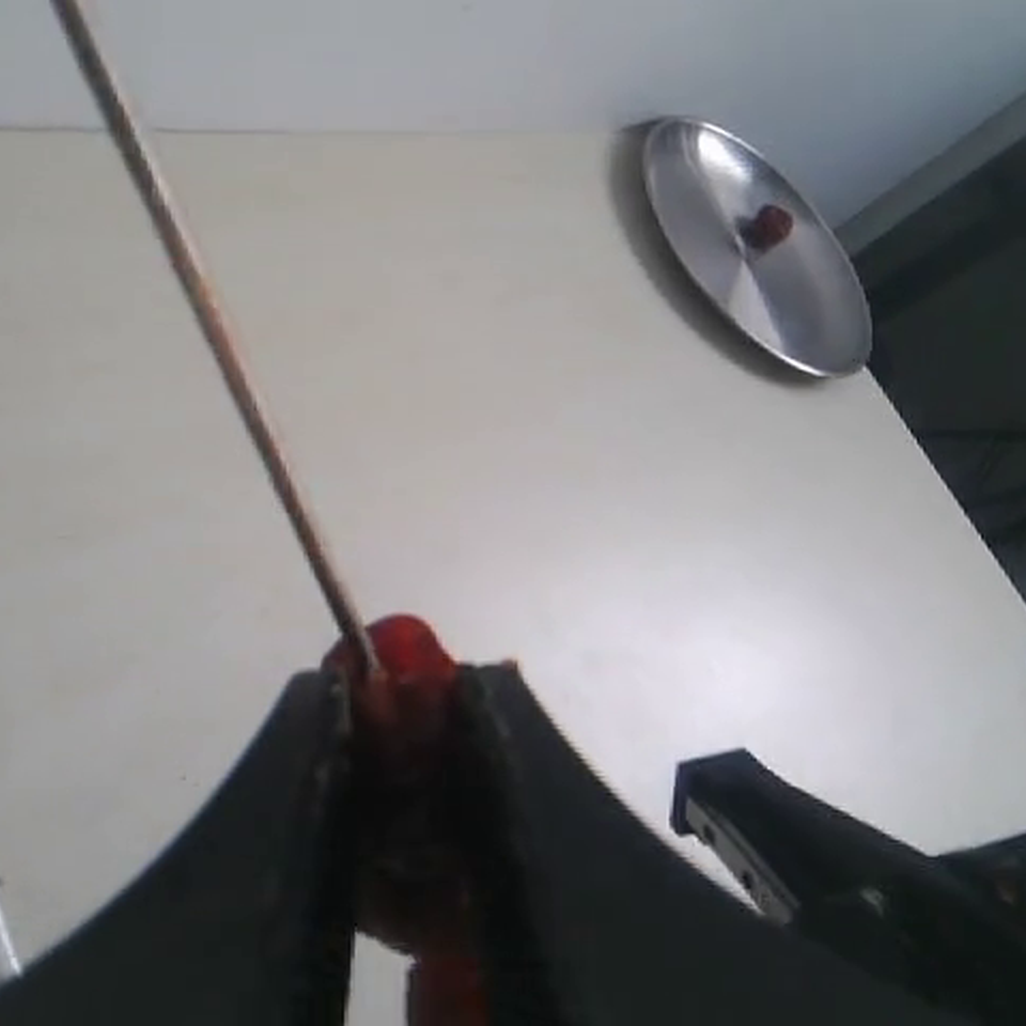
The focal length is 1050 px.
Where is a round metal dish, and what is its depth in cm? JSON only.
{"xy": [796, 300], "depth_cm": 67.9}
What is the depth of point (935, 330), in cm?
219.8
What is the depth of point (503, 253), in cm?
52.4
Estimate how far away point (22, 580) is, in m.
0.306
